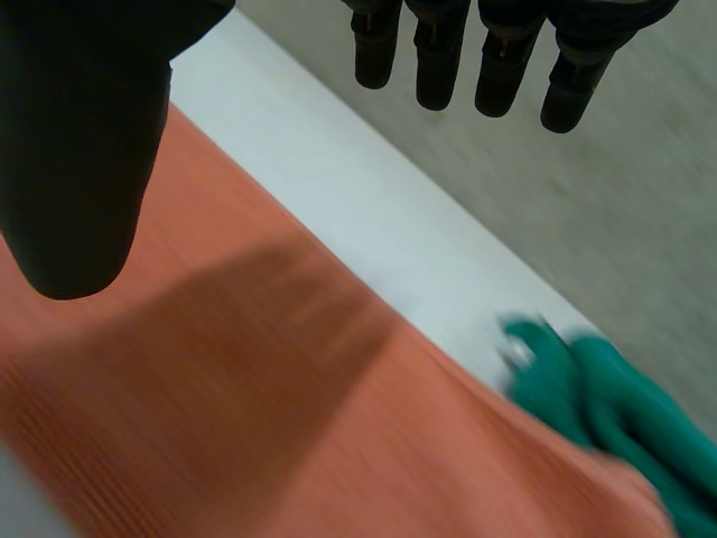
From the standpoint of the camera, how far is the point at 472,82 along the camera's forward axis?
2.008ft

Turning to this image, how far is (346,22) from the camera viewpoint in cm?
64.2

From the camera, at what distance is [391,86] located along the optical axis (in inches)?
25.71
